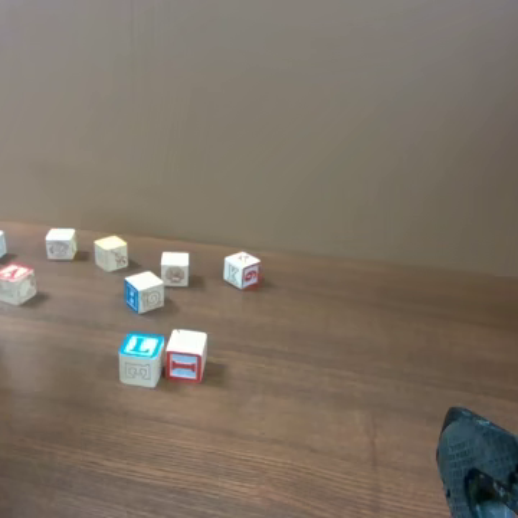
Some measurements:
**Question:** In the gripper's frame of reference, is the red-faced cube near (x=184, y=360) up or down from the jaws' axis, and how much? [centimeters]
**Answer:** The gripper should go 16.1 cm down.

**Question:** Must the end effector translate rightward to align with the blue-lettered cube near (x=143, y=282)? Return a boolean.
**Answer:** False

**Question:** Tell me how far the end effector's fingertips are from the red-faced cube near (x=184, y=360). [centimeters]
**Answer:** That's about 28.8 cm.

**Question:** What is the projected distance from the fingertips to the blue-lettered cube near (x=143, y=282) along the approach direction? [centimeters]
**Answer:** 34.8 cm more.

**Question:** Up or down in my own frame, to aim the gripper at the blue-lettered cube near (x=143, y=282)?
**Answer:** You'd move down.

